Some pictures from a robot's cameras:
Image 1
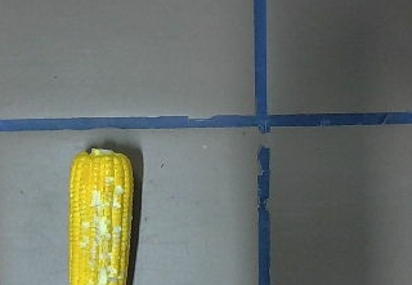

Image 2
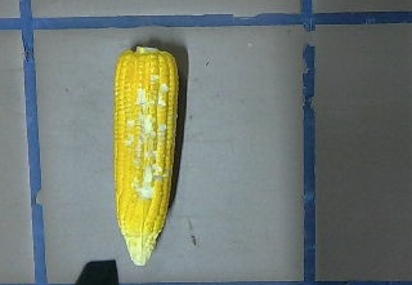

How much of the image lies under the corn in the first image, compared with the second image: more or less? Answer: Less
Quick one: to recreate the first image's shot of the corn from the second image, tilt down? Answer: No
